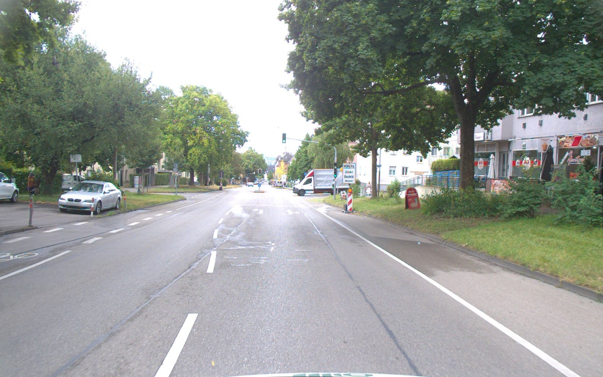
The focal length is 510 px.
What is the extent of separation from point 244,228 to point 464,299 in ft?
41.4

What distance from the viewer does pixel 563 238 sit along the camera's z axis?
11.1 metres

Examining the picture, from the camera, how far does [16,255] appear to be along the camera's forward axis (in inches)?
446

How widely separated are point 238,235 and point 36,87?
60.5ft

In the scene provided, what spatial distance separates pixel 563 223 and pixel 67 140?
2444 cm

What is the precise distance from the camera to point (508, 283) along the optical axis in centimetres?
840

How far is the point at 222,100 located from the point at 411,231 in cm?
6200

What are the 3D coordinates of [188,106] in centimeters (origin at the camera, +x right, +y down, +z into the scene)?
(-1606, -1024, 6907)

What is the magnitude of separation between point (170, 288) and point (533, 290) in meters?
5.58

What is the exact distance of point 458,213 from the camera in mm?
18094

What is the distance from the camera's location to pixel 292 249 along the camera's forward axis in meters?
13.0

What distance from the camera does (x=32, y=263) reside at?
33.6 feet

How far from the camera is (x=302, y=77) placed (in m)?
18.8

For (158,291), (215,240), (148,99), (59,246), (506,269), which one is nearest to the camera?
(158,291)

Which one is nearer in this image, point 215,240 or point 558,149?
point 215,240

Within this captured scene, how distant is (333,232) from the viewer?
1824cm

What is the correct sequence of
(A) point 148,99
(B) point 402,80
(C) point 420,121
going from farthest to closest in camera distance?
(A) point 148,99 → (C) point 420,121 → (B) point 402,80

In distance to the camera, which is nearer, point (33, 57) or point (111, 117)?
point (33, 57)

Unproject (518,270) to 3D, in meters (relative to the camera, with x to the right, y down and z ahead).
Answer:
(4.12, 1.57, 9.86)

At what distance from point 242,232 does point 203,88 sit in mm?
59539

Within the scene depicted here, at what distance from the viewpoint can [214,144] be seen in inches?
2828

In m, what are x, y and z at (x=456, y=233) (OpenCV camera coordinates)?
(4.36, 1.33, 14.72)

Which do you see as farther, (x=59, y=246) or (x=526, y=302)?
(x=59, y=246)
